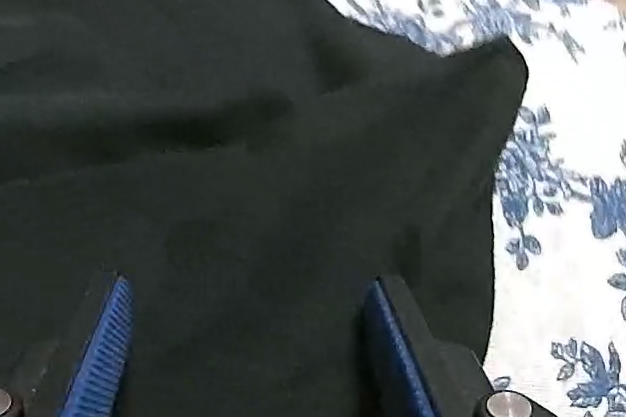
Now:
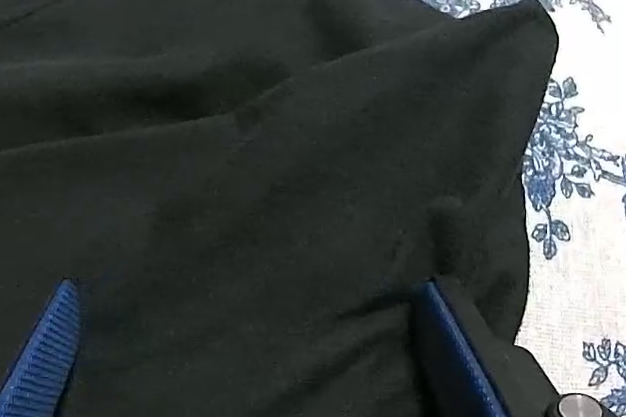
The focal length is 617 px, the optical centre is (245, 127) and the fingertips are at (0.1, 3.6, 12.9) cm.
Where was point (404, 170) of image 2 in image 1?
[396, 190]
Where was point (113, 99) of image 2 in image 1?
[135, 129]
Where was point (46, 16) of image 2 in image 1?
[68, 52]
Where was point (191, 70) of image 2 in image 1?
[205, 103]
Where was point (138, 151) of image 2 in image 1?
[159, 176]
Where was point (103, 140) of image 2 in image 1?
[127, 167]
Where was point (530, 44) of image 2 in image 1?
[503, 79]
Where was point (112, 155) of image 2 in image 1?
[136, 180]
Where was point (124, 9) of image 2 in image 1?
[141, 49]
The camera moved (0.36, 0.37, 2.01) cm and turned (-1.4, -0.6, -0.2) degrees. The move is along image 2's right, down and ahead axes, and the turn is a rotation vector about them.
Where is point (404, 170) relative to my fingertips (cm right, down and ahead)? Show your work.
Same point in image 1: (396, 190)
Lens distortion: small
Corrected for the turn = (396, 190) rotated by (1.4, 0.6, 0.2) degrees = (402, 175)
Parallax in y = 175 - 170 = 5 px, too small to triangulate
Estimated depth ~ 12.8 cm
Right of the camera = (x - centre x) * depth / focal length = (404 - 245) * 12.8 / 617 = 3.3 cm
Down from the camera = (y - centre y) * depth / focal length = (170 - 127) * 12.8 / 617 = 0.9 cm
Offset = (right, down, depth) - fingertips = (3.3, 0.9, 12.8) - (0.1, 3.6, 12.9) = (3.2, -2.7, -0.1) cm
Between the fingers? no
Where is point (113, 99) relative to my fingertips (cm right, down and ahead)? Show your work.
Same point in image 1: (135, 129)
Lens distortion: small
Corrected for the turn = (135, 129) rotated by (1.4, 0.6, 0.2) degrees = (142, 114)
Parallax in x = 142 - 113 = 29 px
Pixels from centre = 142 - 245 = -103 px
Depth = (focal length * move right - pixels from centre * move ahead) / parallax = (617 * 0.36 - (-103) * 2.01) / 29 = (222.12 - (-207.03)) / 29 = 429.15 / 29 = 14.8 cm
Right of the camera = (x - centre x) * depth / focal length = (113 - 245) * 14.8 / 617 = -3.2 cm
Down from the camera = (y - centre y) * depth / focal length = (99 - 127) * 14.8 / 617 = -0.7 cm
Offset = (right, down, depth) - fingertips = (-3.2, -0.7, 14.8) - (0.1, 3.6, 12.9) = (-3.3, -4.3, 1.9) cm
Between the fingers? no
